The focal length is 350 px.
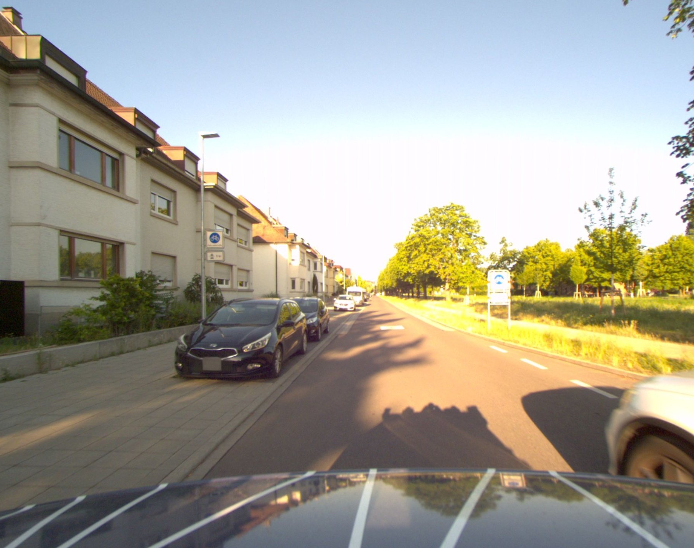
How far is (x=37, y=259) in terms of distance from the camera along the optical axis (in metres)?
9.49

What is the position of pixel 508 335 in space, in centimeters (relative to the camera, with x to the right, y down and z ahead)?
(522, 197, 1069)

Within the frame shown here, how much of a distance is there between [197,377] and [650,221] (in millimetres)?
15132

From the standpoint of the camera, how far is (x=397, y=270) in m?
63.0

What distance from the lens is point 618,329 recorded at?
1043 centimetres

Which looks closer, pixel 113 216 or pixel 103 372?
pixel 103 372

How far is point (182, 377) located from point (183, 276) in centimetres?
1270

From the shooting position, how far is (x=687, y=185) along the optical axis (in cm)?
775

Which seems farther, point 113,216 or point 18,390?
point 113,216

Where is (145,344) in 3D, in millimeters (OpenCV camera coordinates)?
(-5350, 1930, 9798)

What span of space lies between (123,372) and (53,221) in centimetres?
530

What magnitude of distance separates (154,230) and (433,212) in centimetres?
3281

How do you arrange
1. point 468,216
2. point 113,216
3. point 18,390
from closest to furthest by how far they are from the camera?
point 18,390, point 113,216, point 468,216

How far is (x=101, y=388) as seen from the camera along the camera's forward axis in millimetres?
6171

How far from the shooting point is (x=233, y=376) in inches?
223

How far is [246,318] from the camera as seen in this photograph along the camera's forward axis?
7.32m

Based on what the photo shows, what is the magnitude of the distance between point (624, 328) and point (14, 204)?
1728 cm

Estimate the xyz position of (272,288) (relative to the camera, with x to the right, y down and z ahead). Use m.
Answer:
(-7.61, 1.60, 37.52)

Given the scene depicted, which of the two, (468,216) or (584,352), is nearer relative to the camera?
(584,352)

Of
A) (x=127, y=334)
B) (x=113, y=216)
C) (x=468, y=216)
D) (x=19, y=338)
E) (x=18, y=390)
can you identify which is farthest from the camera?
(x=468, y=216)

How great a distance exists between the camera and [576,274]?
149 ft

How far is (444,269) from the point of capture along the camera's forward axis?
1556 inches

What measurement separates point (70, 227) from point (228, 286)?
11.1 m
